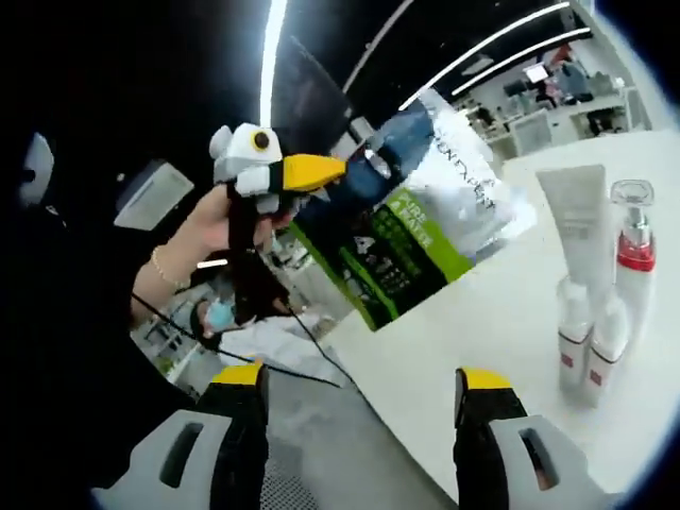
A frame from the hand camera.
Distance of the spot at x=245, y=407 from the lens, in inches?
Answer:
~2.6in
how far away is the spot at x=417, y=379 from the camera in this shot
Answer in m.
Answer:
~0.269m
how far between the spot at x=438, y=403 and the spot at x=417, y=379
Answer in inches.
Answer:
~2.3in
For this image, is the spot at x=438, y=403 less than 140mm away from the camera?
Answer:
no
